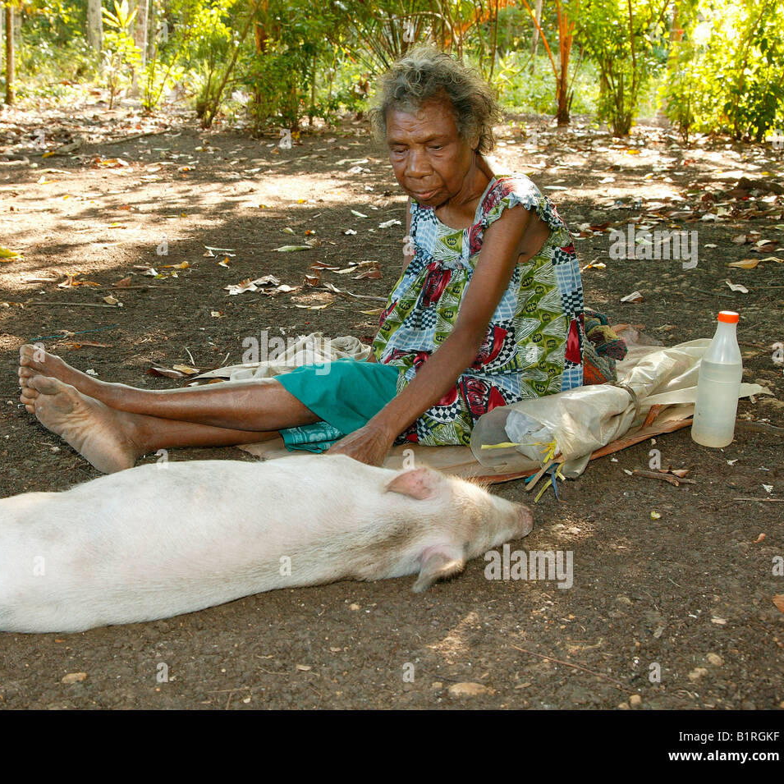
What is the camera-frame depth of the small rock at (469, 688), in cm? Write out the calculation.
Edge pixels: (448, 691), (490, 690)
Physical size across the line of sight ≈ 12.1 cm
Size in the image = √((490 - 448)² + (691 - 690)²) = 42 px
Focal length ≈ 840 px
Distance = focal length · physical size / size in the image = 840 · 12.1 / 42 = 242.0 cm
